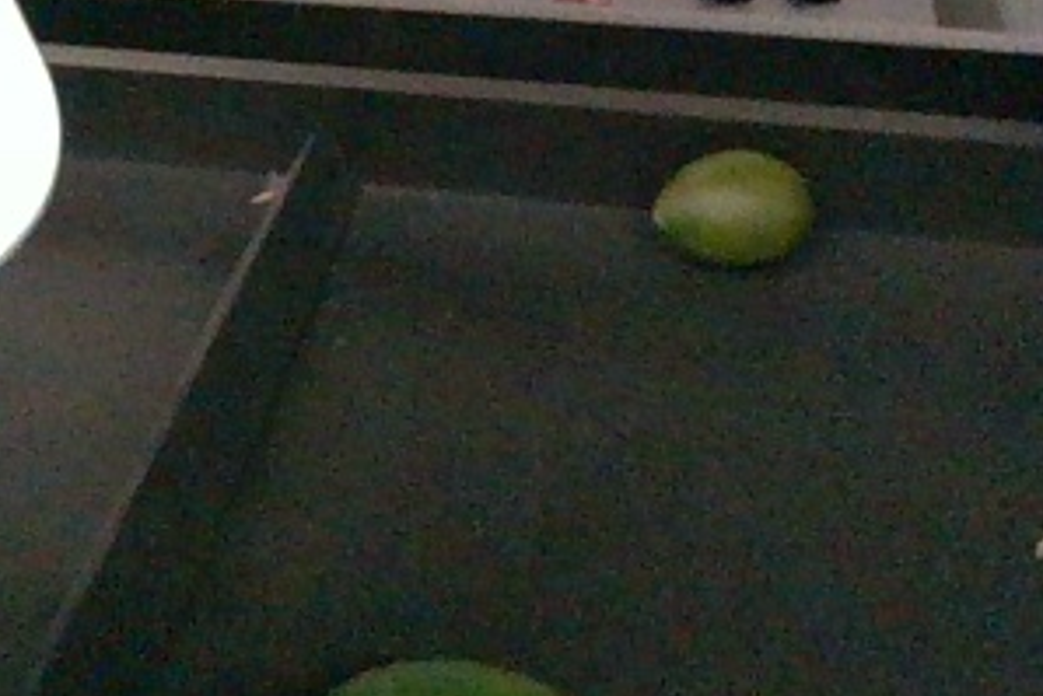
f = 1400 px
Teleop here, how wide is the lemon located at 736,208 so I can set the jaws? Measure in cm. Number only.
8.8
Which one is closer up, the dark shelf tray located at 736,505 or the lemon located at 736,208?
dark shelf tray
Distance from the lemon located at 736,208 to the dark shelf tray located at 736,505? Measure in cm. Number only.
19.9
